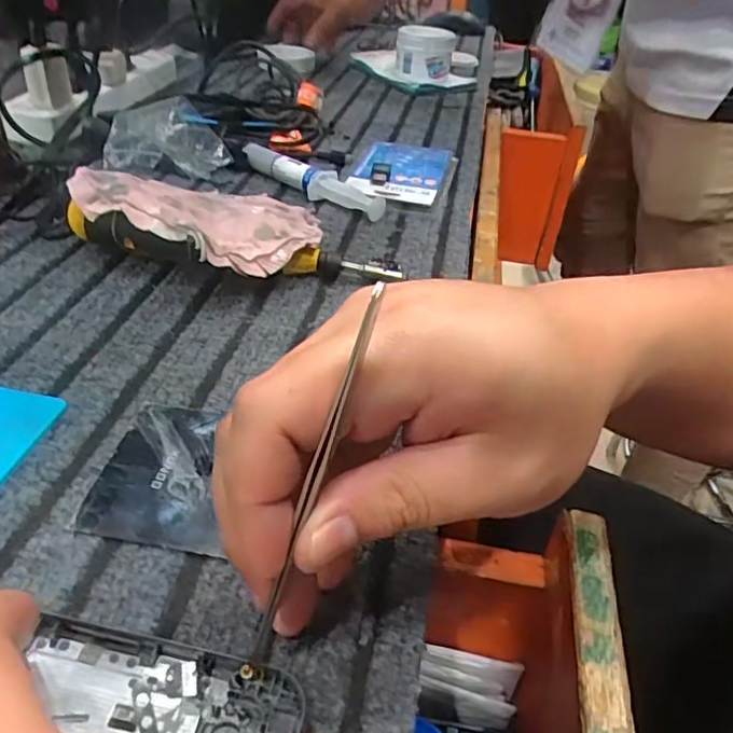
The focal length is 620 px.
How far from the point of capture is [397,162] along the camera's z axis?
55.4 centimetres

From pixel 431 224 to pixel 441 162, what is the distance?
114 mm

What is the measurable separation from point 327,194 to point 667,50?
1.552ft

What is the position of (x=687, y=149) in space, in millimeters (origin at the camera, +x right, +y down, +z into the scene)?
(367, -249, 708)

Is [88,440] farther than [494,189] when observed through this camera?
No

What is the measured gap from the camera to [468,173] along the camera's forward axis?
0.59m

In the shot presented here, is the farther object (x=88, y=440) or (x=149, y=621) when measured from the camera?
(x=88, y=440)

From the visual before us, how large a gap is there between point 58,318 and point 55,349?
0.03 m

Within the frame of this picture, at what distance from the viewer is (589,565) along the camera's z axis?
0.26 m

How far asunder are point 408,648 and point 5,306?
0.30 meters

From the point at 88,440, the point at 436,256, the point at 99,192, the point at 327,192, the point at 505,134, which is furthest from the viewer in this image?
the point at 505,134

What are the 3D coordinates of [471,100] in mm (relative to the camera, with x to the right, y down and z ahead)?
(133, -337, 785)

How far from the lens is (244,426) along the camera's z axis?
0.16 m

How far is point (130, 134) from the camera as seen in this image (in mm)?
538

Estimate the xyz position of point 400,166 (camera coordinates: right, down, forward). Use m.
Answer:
(0.030, -0.177, 0.548)

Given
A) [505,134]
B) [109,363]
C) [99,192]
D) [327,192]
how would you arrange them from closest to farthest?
[109,363], [99,192], [327,192], [505,134]

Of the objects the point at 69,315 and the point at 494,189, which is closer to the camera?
the point at 69,315

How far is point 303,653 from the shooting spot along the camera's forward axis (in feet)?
0.71

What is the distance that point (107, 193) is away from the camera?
373 millimetres

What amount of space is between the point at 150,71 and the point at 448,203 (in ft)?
1.38

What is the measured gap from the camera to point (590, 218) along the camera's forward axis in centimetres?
103.4

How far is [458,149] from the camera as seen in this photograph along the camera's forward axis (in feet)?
2.09

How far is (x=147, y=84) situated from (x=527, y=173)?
49.1cm
